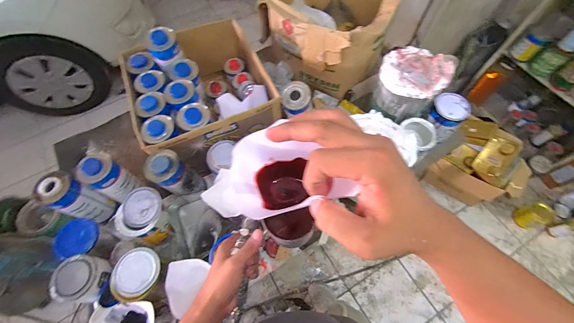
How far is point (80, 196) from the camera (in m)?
0.653
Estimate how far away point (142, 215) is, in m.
0.650
